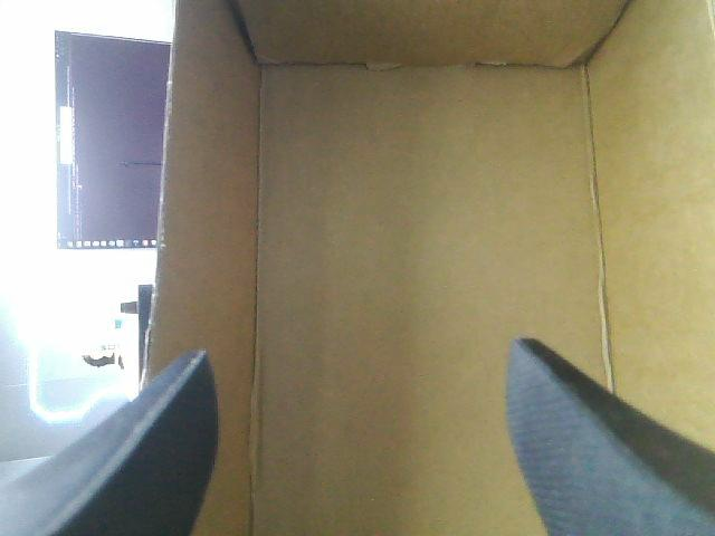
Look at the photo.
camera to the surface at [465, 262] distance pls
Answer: 29.0cm
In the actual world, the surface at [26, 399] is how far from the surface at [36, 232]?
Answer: 120.6cm
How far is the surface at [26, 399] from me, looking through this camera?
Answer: 395.2cm
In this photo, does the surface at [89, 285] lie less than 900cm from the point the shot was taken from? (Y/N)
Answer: Y
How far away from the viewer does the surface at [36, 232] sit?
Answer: 417.7cm
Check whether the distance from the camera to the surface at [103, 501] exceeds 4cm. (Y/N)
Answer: Y
